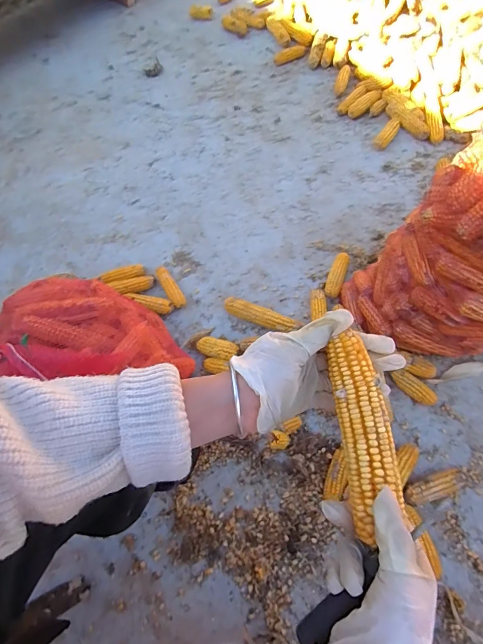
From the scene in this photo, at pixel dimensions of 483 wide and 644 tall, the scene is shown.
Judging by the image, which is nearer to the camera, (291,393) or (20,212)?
(291,393)

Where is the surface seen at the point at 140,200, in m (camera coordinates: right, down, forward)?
(-0.320, -0.388, 1.198)

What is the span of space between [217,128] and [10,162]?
73.0cm

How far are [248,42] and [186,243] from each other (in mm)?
1170

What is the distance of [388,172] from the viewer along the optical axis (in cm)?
127.9

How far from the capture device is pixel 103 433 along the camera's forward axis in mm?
288

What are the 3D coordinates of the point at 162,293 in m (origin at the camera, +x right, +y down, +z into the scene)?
(-0.216, -0.077, 1.021)

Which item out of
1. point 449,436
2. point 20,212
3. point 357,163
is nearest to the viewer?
point 449,436

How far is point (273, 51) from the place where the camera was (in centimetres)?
163.8

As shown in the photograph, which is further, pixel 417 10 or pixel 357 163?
pixel 417 10

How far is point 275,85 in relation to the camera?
153.1 centimetres

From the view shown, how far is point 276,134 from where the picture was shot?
136.0 cm

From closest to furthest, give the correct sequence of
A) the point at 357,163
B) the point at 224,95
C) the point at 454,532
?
the point at 454,532, the point at 357,163, the point at 224,95

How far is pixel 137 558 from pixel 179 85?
1612 mm

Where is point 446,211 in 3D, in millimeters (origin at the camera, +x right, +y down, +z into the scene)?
(329, -177, 602)

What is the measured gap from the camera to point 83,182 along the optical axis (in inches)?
48.47

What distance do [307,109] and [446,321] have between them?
110.4cm

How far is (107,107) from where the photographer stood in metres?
1.43

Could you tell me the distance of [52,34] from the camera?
5.487 feet

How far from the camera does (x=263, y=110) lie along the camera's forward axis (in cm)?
143.9

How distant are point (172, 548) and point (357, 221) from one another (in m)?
1.00

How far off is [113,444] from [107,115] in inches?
57.60

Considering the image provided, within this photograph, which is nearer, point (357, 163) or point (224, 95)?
point (357, 163)
